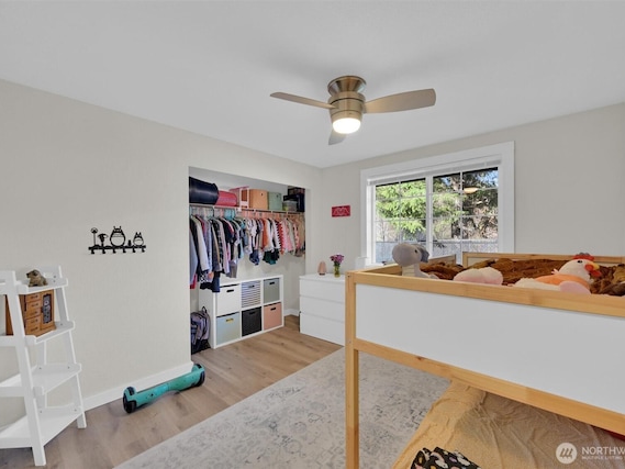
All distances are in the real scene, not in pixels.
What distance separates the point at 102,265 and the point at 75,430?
3.64 ft

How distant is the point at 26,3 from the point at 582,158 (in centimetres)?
374

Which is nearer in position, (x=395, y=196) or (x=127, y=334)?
(x=127, y=334)

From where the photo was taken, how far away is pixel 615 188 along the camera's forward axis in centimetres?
227

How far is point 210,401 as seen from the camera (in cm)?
214

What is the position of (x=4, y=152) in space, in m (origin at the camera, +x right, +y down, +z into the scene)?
(-1.97, -0.53, 1.73)

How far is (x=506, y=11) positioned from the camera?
4.19ft

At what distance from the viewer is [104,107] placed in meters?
2.12

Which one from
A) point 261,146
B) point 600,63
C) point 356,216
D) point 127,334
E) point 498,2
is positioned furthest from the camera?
point 356,216

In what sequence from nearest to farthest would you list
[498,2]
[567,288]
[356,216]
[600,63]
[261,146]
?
[567,288] → [498,2] → [600,63] → [261,146] → [356,216]

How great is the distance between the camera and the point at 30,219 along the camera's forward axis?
181 cm

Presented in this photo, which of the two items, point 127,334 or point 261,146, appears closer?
point 127,334

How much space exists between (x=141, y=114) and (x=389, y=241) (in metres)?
3.02

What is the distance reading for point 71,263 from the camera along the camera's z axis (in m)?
1.99

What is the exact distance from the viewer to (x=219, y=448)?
5.38 feet

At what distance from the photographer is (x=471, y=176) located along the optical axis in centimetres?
304

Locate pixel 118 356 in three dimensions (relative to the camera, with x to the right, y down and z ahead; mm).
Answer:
(-1561, 977, 2191)

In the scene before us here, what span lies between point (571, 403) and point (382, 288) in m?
0.55

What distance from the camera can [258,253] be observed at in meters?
3.65

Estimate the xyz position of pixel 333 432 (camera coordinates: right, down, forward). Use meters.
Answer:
(0.13, 1.27, 1.79)

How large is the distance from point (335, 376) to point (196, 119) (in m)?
2.56

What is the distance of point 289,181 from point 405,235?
5.45ft

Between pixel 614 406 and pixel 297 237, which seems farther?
pixel 297 237
